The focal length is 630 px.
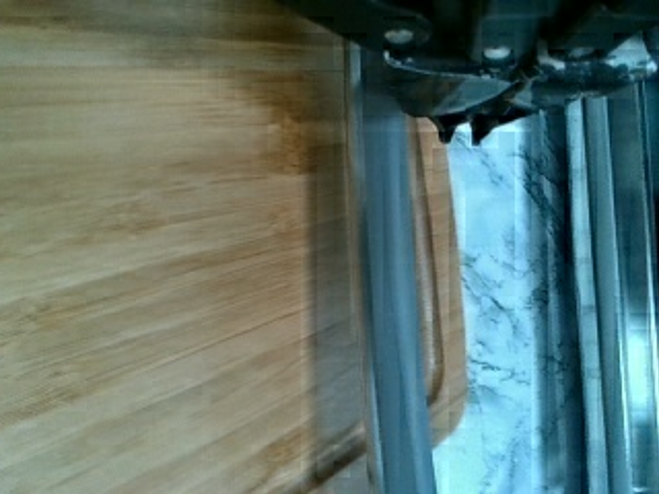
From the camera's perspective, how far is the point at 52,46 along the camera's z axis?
0.426 feet

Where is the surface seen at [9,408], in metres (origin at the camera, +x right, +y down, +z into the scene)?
(-0.059, 0.030, 0.121)

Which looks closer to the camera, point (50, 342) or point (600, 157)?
point (50, 342)

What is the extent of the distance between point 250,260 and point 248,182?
20mm

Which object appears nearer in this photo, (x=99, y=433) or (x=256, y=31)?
(x=99, y=433)

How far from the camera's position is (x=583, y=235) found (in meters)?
0.316

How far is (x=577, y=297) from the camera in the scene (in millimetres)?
319

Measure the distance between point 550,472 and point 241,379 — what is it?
0.218m

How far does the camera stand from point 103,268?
13.5 centimetres

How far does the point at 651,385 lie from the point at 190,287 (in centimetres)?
23.9

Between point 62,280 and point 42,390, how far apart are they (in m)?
0.021

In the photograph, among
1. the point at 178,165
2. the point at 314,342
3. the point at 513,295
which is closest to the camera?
the point at 178,165

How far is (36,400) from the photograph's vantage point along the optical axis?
0.124m

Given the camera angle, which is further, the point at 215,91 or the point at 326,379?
the point at 326,379

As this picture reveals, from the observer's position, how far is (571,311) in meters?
0.342

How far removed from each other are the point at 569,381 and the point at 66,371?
275 mm

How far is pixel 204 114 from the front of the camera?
0.510ft

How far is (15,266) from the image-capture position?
4.83 inches

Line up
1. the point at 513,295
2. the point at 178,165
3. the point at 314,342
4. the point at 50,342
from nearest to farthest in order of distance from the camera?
the point at 50,342, the point at 178,165, the point at 314,342, the point at 513,295

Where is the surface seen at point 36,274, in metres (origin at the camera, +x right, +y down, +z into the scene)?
(-0.057, 0.005, 0.125)

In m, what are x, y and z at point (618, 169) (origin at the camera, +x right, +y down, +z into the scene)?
(0.141, -0.038, 0.306)

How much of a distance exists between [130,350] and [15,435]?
1.05 inches

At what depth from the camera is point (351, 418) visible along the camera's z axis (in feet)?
0.611
